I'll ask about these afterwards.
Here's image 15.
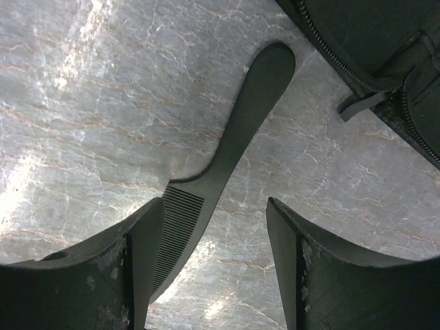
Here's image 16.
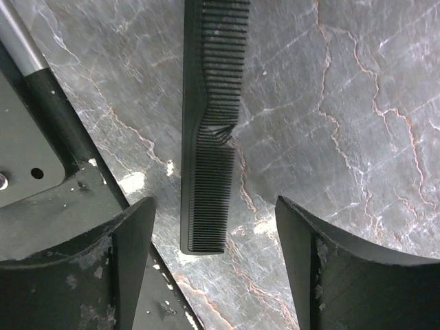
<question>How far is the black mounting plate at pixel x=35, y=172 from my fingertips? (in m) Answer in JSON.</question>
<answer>{"estimate_m": 0.094}</answer>
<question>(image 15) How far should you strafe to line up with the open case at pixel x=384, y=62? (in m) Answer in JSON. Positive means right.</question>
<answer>{"right_m": 0.079}</answer>
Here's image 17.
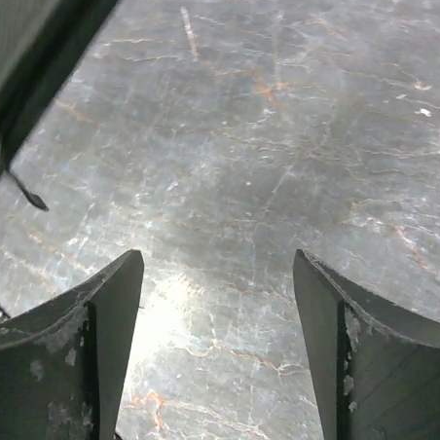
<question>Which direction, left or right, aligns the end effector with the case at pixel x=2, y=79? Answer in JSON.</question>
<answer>{"estimate": "left"}</answer>
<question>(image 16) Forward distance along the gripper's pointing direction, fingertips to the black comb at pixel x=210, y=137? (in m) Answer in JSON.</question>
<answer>{"estimate_m": 0.020}</answer>
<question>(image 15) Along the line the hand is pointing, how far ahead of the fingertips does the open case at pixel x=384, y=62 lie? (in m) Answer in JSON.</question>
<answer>{"estimate_m": 0.035}</answer>
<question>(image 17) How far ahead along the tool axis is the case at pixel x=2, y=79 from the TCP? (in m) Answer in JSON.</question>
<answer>{"estimate_m": 0.010}</answer>
